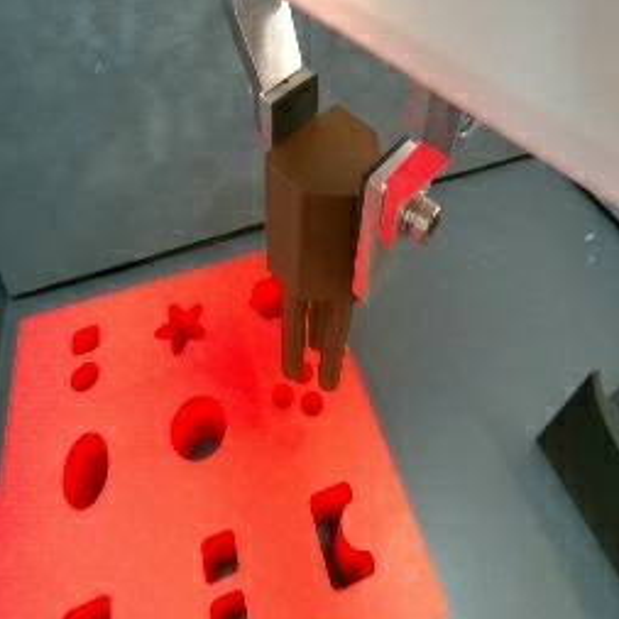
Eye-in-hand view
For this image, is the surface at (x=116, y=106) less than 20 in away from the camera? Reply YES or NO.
YES
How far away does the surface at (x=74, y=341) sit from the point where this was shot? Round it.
~11 in
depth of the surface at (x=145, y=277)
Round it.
~15 in
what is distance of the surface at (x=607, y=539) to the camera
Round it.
~10 in
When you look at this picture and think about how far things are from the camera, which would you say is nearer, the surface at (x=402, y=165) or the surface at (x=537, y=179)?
the surface at (x=402, y=165)
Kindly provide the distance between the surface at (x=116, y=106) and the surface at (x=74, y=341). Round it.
~7 in
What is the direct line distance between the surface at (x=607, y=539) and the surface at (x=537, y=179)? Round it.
~13 in
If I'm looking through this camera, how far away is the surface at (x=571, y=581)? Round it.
~10 in
